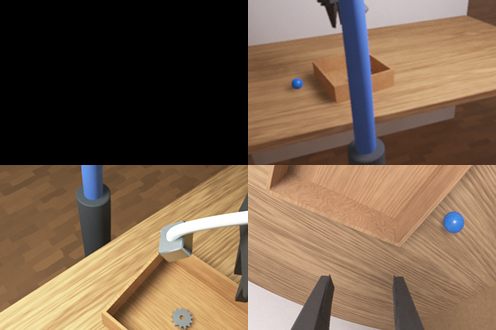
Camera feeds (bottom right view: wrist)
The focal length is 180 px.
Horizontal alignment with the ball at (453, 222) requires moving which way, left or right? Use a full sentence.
Compared with the jaws, the ball at (453, 222) is off to the right.

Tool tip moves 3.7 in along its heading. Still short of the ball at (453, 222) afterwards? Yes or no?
yes

